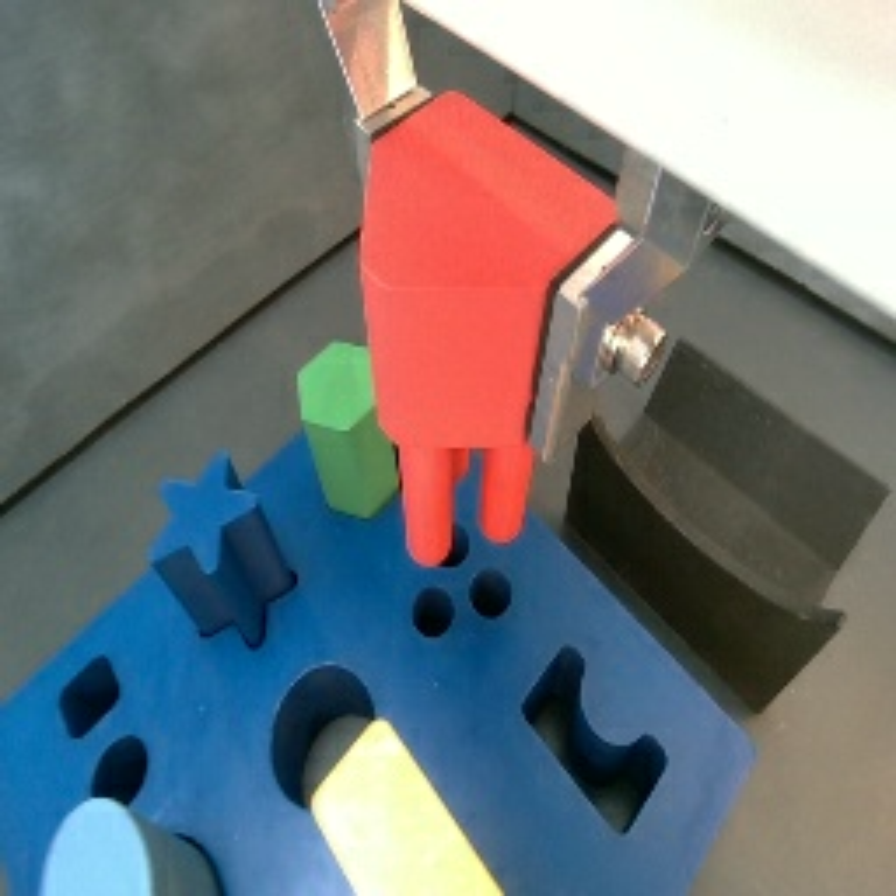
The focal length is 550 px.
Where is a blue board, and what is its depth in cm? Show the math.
Location: (575, 754)
Opposite edges: (47, 666), (677, 666)
Apparent size = 677 - 47 = 630 px
Physical size ~ 27.2 cm
Distance = focal length * physical size / apparent size = 550 * 27.2 / 630 = 23.7 cm
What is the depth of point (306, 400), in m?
0.236
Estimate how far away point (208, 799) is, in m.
0.211
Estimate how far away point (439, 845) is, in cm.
10.8
